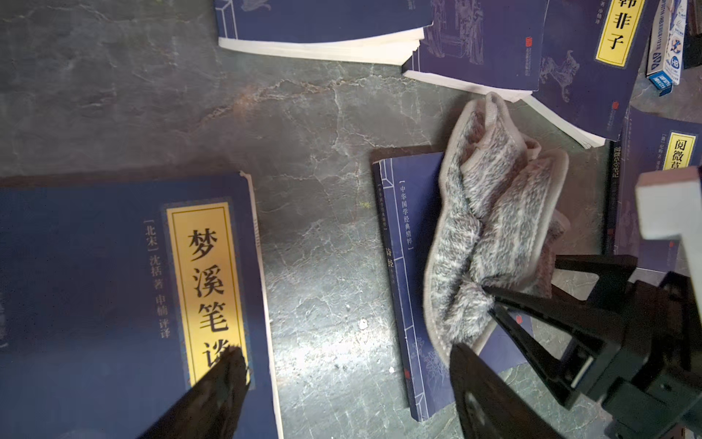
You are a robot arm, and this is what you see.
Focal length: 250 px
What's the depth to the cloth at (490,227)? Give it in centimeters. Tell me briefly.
20 cm from the camera.
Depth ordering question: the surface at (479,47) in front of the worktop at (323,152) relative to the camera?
no
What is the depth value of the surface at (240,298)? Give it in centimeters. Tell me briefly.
Depth: 13 cm.
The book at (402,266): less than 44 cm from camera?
yes
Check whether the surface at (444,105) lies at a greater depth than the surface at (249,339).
yes
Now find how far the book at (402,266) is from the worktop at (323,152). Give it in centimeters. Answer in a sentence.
My estimate is 10 cm.
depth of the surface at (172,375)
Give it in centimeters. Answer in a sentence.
Its depth is about 13 cm.
